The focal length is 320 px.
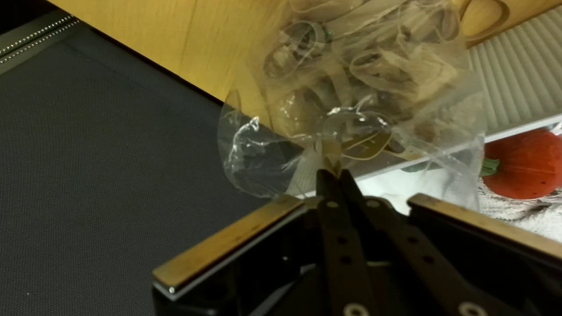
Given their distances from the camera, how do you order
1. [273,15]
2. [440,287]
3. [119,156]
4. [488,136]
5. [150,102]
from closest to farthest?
[440,287], [488,136], [273,15], [119,156], [150,102]

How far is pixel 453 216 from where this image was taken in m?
0.11

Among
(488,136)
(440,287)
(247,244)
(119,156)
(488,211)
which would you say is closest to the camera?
(440,287)

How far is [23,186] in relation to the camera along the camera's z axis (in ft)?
1.21

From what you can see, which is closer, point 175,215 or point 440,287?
point 440,287

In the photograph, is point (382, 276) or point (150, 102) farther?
point (150, 102)

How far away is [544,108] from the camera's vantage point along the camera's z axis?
21.4cm

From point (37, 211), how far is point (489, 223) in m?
0.43

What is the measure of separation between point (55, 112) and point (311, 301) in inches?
18.75

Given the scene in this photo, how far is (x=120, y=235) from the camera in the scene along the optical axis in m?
0.39

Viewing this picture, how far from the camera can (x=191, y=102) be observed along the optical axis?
0.52 metres

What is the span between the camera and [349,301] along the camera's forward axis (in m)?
0.07

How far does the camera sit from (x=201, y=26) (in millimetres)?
412

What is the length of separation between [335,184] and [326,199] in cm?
1.9

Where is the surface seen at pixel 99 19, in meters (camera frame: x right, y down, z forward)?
(-0.256, -0.197, 0.458)

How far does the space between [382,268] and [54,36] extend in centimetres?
57.8

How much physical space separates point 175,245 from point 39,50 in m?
0.35

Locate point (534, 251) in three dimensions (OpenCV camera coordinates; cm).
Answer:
(7.3, 2.7, 9.3)

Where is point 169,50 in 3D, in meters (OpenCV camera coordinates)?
(-0.157, -0.153, 0.455)

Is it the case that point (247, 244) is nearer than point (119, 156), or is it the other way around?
point (247, 244)

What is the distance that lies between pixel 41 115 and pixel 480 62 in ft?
1.68

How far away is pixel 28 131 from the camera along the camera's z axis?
1.319 ft

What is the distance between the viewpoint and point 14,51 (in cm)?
44.3
